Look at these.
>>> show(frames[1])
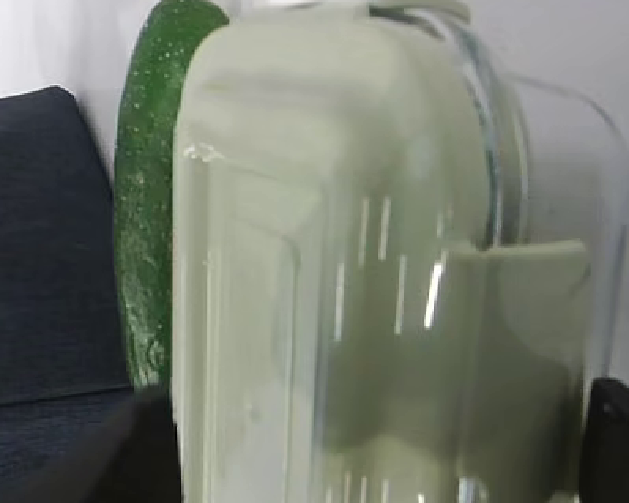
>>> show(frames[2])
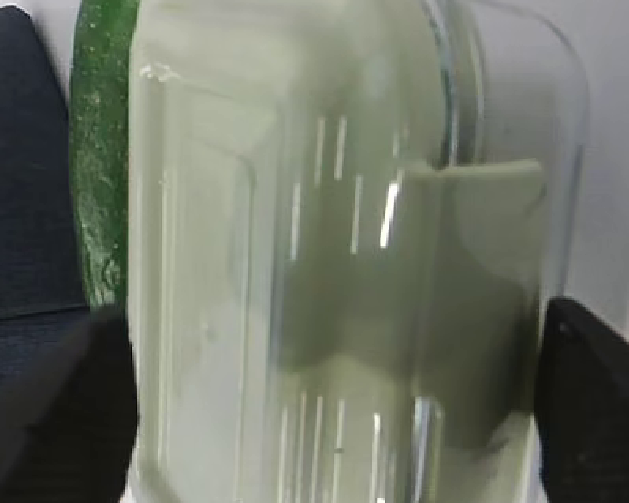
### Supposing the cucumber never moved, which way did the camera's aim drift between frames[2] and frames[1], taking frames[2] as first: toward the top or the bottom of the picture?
the top

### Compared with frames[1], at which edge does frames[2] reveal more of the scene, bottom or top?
bottom

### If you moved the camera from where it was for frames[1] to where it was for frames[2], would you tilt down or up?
down

